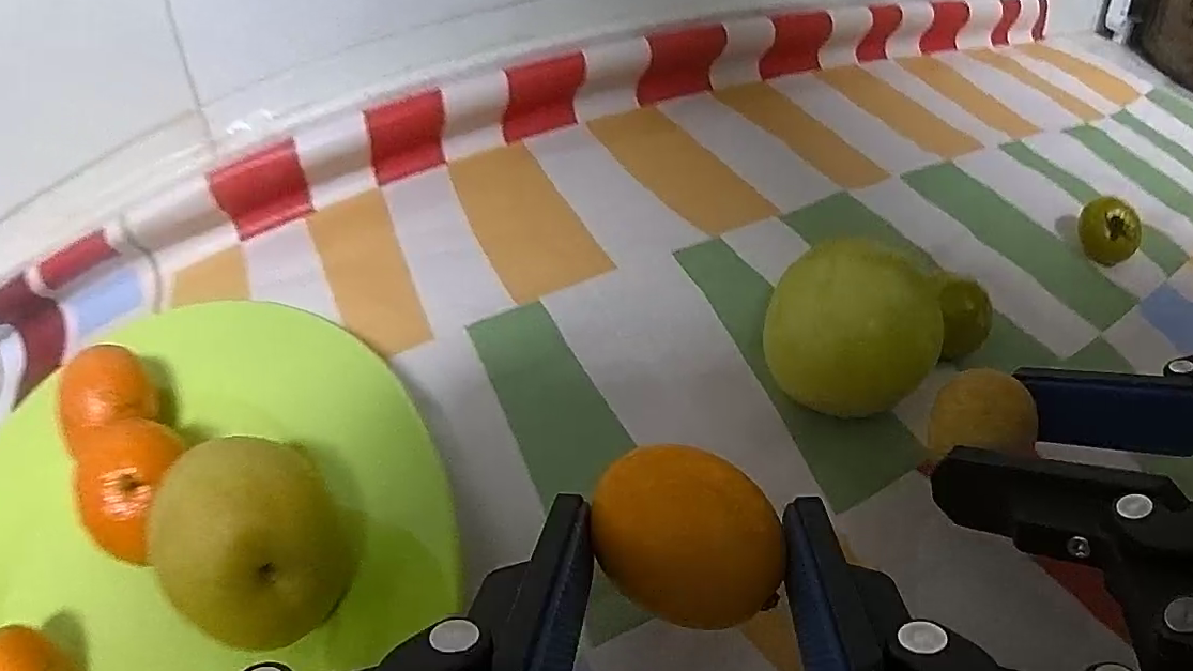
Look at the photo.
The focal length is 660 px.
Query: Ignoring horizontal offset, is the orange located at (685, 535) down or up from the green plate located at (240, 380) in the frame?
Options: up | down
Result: down
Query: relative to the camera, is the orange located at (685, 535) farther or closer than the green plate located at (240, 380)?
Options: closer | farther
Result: closer
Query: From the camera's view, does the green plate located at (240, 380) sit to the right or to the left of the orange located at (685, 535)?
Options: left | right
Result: left
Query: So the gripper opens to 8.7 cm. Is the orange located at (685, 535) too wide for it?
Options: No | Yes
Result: No
